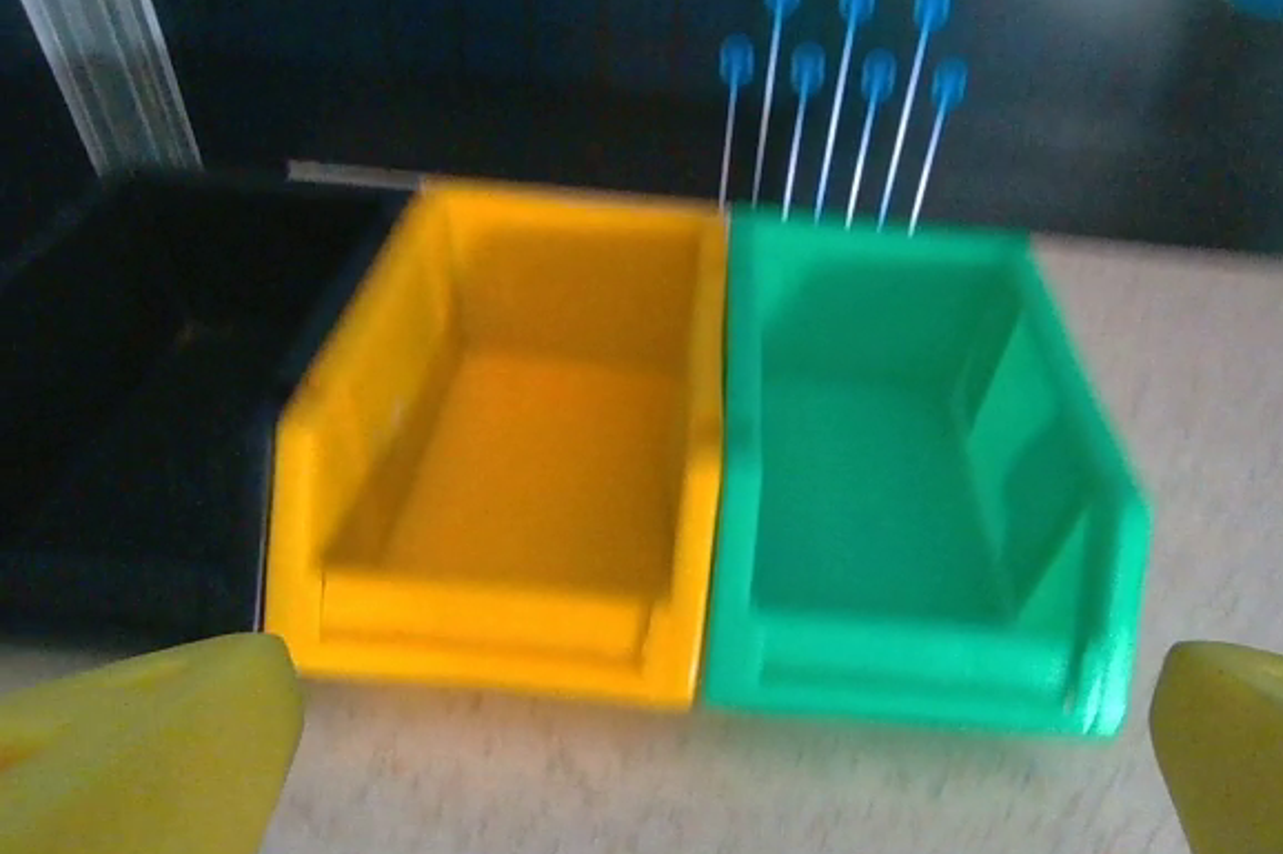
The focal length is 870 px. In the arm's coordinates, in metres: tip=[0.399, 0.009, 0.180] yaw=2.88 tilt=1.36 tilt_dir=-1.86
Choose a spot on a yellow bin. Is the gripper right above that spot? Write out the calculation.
Yellow bin: at (500, 433)
Spot straight below the gripper: below the image
Offset right in the image: about -0.073 m
Offset up in the image: about 0.200 m
Image right, in the arm's axes = (cos(yaw), sin(yaw)) = (cos(2.88), sin(2.88)) = (-0.966, 0.259)
Image up, in the arm's axes = (-sin(yaw), cos(yaw)) = (-0.259, -0.966)
Move = offset right * image right + offset up * image up = -0.073 * (-0.966, 0.259) + 0.200 * (-0.259, -0.966) = (0.019, -0.212) m
Goal = tip + move = (0.399, 0.009) + (0.019, -0.212) = (0.418, -0.203) m
Length of the move = sqrt(0.019^2 + (-0.212)^2) = 0.213 m
Lined up (within 0.02 m)? 0.213 >= 0.02, so no
